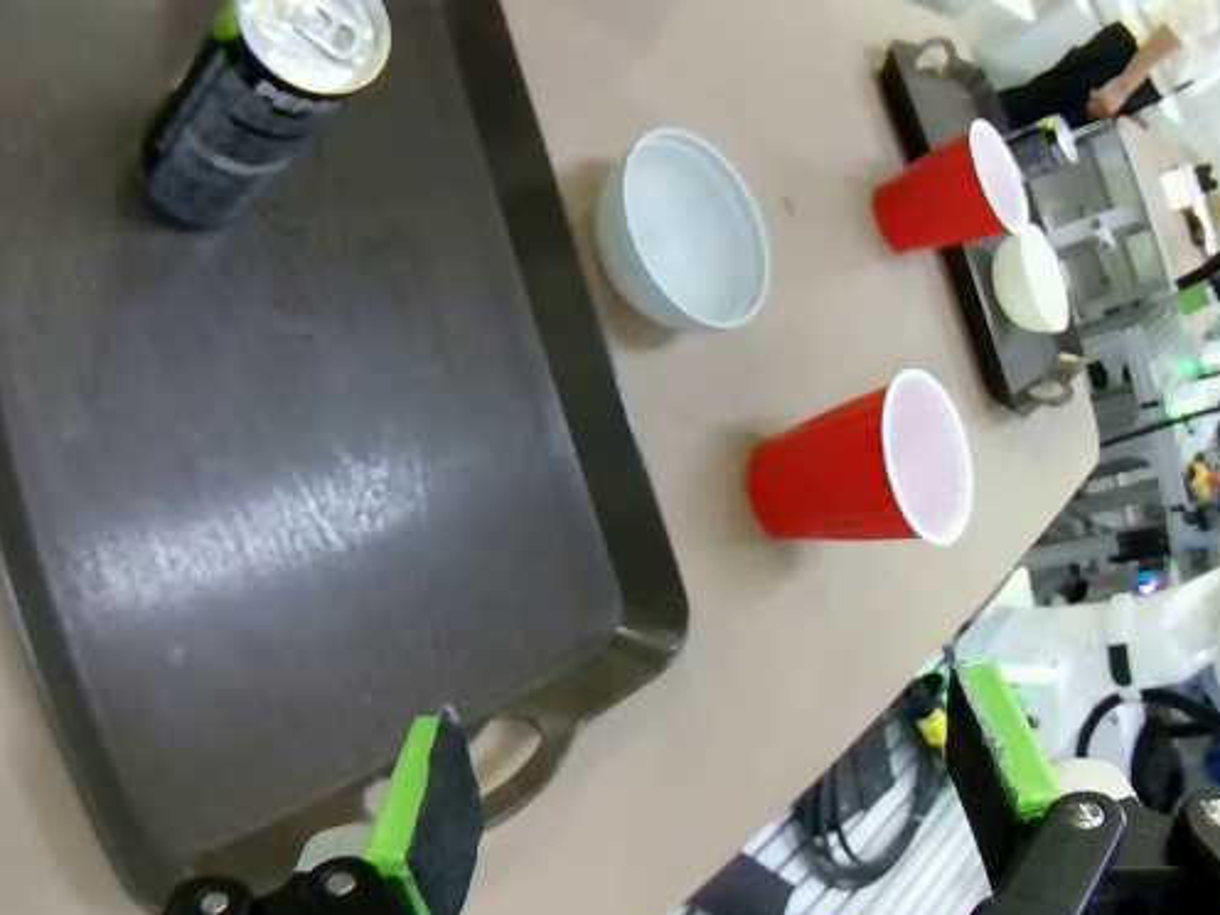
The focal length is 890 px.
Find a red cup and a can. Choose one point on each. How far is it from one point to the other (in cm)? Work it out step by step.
Red cup: pixel (958, 195), depth ≈ 68.3 cm
Can: pixel (298, 40), depth ≈ 23.5 cm
Offset across the image ≈ 35.6 cm
Depth offset = 68.3 − 23.5 = 44.8 cm
Total distance = √(offset across the image² + depth offset²) = √(35.6² + 44.8²) = 57.2 cm
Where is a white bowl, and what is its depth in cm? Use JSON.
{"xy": [680, 229], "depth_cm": 50.9}
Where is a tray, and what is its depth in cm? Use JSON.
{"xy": [313, 471], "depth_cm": 34.0}
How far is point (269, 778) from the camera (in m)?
0.296
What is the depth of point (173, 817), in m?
0.263
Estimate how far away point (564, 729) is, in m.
0.367
